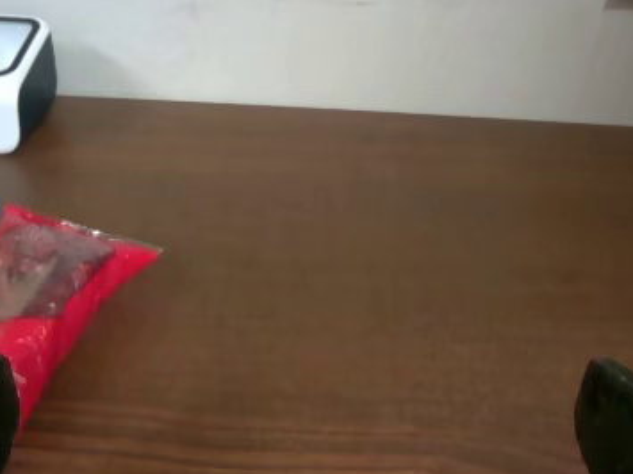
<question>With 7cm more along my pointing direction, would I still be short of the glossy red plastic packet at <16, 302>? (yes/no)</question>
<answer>Yes.</answer>
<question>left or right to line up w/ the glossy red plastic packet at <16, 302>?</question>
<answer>Left.</answer>
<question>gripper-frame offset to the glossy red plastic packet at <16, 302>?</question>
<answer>Left: 14.6cm, down: 11.5cm and forward: 17.3cm.</answer>
